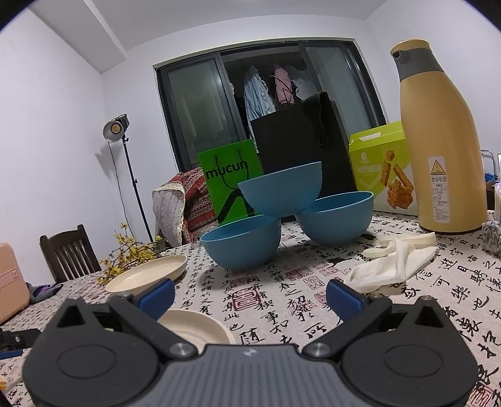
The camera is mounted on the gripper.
<question>What's the z-distance of the cream plate seen at <152, 271> from the camera? In millimetres, please.</question>
<answer>545 mm.</answer>
<question>What's the z-distance of the large blue bowl seen at <279, 194> from the camera? In millimetres, please.</question>
<answer>351 mm.</answer>
<question>What's the z-distance of the green bag seen at <230, 164> from the camera? In millimetres, please.</question>
<answer>689 mm.</answer>
<question>What's the z-distance of the tall yellow flask from the camera? In millimetres, please.</question>
<answer>230 mm.</answer>
